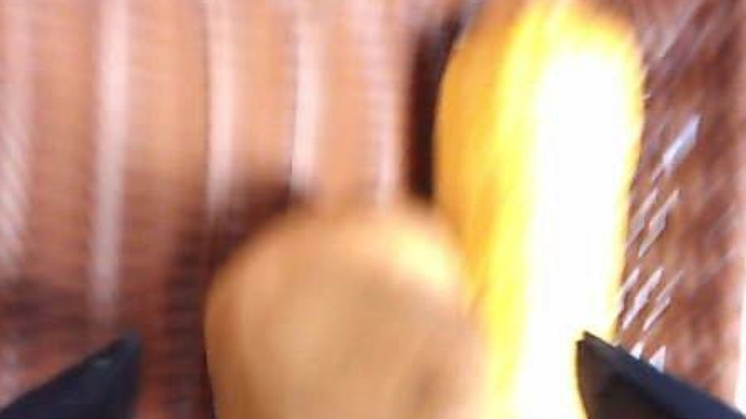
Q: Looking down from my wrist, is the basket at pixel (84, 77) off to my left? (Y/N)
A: Y
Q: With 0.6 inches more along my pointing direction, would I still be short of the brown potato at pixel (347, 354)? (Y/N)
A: Y
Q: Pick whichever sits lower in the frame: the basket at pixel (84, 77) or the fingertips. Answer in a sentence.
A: In the frame, the fingertips appear lower than the basket at pixel (84, 77).
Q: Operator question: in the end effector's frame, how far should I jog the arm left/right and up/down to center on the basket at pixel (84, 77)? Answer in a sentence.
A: It's 66 millimetres to the left and 36 millimetres up in the gripper's frame.
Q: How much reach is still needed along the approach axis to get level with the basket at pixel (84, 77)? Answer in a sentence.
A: In the gripper's forward direction, the gap from the tips to the basket at pixel (84, 77) measures 69 millimetres.
